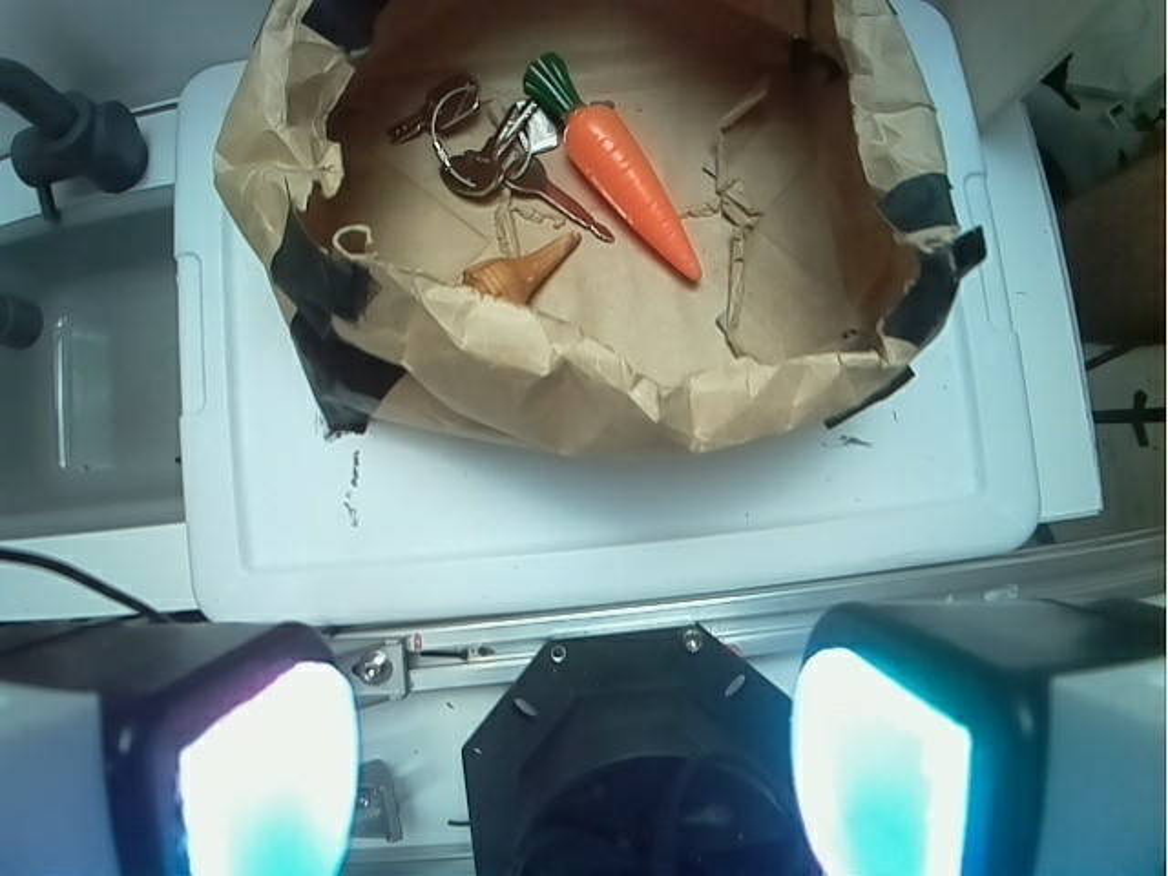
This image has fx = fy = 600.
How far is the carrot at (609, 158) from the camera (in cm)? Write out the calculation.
Real size ≈ 12.9 cm
Edge pixels: (540, 59), (695, 281)
Size in the image = √((695 - 540)² + (281 - 59)²) = 271 px
Distance from the camera = focal length × real size / size in the image = 600 × 12.9 / 271 = 28.6 cm
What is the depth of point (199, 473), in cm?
29.0
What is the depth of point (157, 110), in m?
0.308
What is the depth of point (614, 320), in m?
0.292
